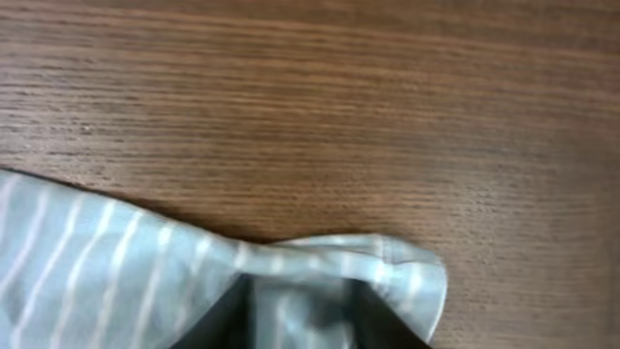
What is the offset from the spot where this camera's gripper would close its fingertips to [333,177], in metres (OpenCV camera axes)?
(0.009, -0.033, 0.008)

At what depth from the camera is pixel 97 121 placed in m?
0.095

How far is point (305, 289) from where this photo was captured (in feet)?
0.306

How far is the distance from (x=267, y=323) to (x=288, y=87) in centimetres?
7.2

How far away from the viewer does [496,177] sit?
10.8 cm

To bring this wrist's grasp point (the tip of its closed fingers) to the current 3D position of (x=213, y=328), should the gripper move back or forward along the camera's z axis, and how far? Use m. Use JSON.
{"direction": "back", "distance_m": 0.033}

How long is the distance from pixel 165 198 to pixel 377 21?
3.50 inches

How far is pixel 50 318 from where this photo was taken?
0.089m

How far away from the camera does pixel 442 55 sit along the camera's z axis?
0.106 metres

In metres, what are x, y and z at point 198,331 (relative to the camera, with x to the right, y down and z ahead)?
(-0.021, 0.030, 0.060)

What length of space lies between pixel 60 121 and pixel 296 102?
72 mm

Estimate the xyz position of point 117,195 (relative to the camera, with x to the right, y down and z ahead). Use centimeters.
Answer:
(-5.8, 0.7, 9.6)

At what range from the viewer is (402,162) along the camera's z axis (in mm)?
105

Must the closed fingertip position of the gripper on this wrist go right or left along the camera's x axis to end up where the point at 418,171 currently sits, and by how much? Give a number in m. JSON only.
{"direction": "right", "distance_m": 0.038}

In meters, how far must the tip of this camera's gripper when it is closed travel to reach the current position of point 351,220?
0.026

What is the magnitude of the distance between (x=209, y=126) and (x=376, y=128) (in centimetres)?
5.4

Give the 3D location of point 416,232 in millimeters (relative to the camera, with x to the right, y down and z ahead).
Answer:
(37, 20, 105)

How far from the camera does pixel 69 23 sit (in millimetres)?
94

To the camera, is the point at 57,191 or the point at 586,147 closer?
the point at 57,191

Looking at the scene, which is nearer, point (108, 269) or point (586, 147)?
point (108, 269)

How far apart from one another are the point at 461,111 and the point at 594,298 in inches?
3.28

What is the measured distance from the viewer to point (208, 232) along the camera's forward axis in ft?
0.312

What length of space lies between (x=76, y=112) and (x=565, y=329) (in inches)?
7.05

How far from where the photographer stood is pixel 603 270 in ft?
0.369
